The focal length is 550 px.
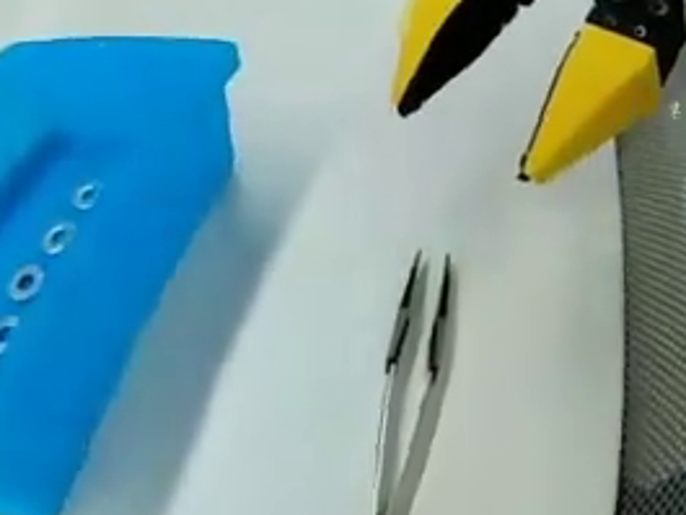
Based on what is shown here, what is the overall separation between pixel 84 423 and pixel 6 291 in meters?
0.08

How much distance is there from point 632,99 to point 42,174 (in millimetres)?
229

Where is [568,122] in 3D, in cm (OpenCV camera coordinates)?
(5.8, -3.7, 13.1)

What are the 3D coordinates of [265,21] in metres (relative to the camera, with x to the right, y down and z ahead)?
(-0.048, -0.144, 0.308)

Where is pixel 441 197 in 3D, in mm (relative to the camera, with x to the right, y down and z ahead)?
(38, -24, 212)

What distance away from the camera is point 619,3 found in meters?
0.12

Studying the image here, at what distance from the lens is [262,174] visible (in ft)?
0.72

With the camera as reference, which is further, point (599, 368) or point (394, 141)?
point (394, 141)

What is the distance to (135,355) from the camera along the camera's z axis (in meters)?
0.17

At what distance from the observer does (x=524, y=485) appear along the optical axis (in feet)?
0.46

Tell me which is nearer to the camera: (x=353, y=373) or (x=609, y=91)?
(x=609, y=91)

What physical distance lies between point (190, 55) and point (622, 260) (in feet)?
0.60

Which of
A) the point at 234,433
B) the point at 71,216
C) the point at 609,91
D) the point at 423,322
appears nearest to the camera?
the point at 609,91

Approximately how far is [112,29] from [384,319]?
0.27 metres

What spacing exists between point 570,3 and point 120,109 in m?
0.32

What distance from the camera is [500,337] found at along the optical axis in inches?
6.77

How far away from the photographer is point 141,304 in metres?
0.16

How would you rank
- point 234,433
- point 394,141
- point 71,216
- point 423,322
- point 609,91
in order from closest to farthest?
1. point 609,91
2. point 234,433
3. point 423,322
4. point 71,216
5. point 394,141

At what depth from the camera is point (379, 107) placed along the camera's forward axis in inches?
9.83

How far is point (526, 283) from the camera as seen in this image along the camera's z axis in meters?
0.19

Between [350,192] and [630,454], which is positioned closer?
[630,454]

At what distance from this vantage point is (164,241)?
17.2 centimetres

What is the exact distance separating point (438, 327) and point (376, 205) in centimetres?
5.8
